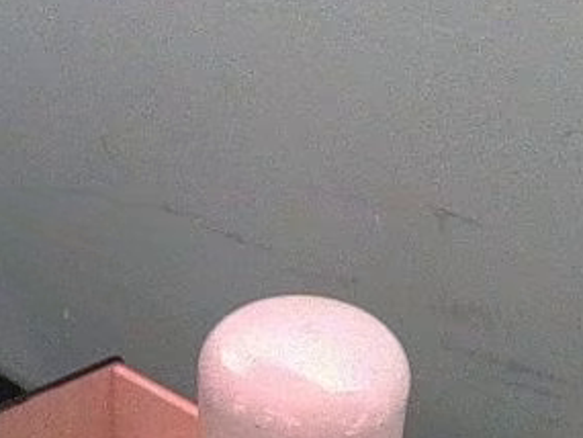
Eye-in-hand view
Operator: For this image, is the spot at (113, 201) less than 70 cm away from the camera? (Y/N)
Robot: Y
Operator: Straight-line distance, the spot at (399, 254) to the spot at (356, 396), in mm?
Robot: 263 mm
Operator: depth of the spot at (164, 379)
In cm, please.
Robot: 50.4 cm
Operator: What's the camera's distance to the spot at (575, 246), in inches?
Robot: 12.7 in
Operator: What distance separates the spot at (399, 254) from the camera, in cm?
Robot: 37.5 cm
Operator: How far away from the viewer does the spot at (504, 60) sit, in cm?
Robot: 32.3 cm
